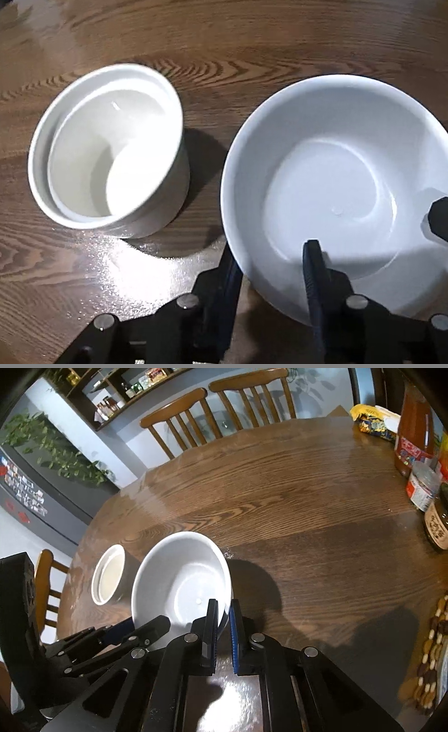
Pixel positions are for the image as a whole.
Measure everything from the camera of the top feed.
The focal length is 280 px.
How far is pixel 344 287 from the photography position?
8.3cm

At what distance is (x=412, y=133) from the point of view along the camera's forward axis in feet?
0.398

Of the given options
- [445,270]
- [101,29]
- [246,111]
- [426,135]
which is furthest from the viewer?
[101,29]

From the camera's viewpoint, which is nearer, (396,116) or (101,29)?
(396,116)

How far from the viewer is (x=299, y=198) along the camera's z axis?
0.150 meters

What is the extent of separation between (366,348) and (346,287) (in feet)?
0.100

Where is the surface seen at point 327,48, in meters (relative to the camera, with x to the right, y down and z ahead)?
(0.087, -0.120, 0.216)

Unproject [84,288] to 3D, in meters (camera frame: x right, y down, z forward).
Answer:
(-0.092, 0.066, 0.156)

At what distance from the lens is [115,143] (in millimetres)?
173

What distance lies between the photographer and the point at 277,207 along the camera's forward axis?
14.9cm

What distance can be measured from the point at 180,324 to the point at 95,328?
2.7cm

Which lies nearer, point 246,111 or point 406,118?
point 406,118

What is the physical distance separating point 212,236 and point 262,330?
62mm

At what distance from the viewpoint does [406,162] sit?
0.428ft

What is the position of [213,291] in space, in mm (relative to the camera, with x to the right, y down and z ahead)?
(-4, 36, 88)

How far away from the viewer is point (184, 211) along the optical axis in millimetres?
171

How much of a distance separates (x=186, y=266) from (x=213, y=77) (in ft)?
0.455

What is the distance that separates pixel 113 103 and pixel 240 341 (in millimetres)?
149

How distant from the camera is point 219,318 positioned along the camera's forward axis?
0.079 meters

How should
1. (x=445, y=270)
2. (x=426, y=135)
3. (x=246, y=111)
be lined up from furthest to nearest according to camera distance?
(x=246, y=111)
(x=426, y=135)
(x=445, y=270)

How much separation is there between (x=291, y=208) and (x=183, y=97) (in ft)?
0.377

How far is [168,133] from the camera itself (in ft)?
0.394

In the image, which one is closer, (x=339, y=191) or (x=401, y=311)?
(x=401, y=311)
